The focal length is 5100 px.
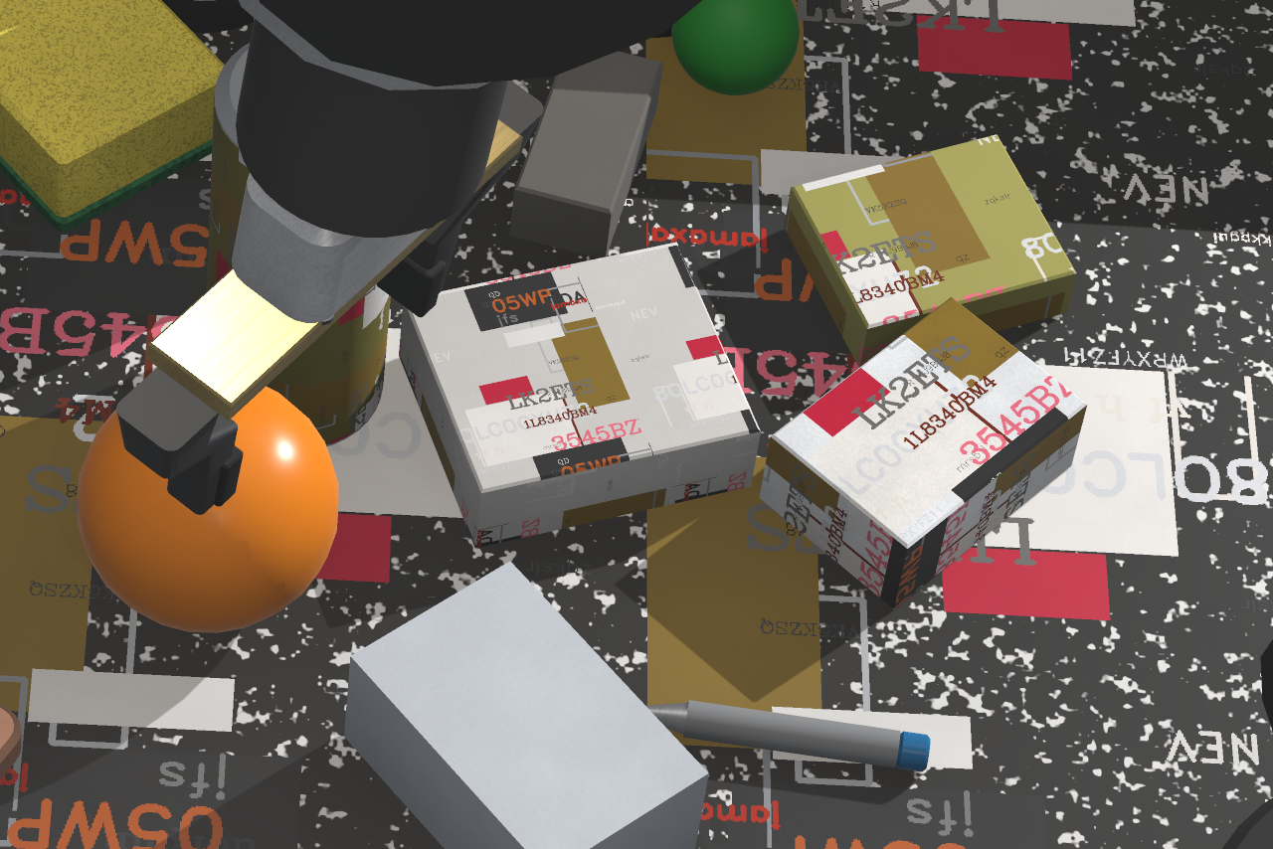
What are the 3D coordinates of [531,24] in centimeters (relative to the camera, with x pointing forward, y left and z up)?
(90.4, 1.9, 7.1)

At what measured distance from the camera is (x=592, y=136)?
1.55 m

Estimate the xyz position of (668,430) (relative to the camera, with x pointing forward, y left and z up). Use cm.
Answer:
(148.0, -0.9, -0.2)

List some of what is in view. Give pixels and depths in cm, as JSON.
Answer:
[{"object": "ball", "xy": [737, 44], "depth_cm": 157.0}, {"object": "box", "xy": [922, 451], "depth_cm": 147.9}]

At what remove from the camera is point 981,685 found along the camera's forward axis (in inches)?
57.84

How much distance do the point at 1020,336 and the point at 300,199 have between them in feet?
1.92

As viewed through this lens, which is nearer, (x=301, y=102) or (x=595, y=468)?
(x=301, y=102)

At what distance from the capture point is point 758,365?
1.53 metres

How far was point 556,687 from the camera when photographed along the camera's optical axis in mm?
1407

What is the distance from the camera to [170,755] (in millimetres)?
1429

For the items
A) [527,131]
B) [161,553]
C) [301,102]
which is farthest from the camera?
[161,553]

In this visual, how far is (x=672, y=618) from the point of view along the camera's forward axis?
1.47 metres

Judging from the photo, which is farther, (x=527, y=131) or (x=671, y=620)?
(x=671, y=620)

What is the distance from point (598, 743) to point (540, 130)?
236 mm

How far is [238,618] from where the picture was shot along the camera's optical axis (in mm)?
1427

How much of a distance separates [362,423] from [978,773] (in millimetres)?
210

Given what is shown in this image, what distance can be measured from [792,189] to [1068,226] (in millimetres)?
91

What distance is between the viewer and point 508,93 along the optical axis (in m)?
1.08
